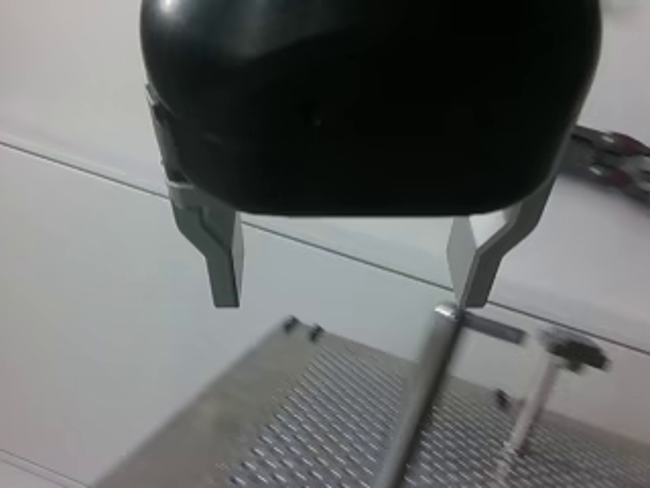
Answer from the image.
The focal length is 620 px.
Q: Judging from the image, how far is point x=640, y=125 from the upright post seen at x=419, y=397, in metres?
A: 1.25
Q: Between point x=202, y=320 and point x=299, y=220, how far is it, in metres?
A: 0.28
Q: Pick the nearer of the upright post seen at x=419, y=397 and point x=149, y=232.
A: upright post seen at x=419, y=397
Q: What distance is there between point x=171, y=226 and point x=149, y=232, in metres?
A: 0.05
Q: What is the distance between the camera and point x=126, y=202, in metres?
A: 1.23
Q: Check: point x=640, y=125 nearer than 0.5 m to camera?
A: no
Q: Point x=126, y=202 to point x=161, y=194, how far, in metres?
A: 0.08
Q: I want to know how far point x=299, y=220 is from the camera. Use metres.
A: 1.22
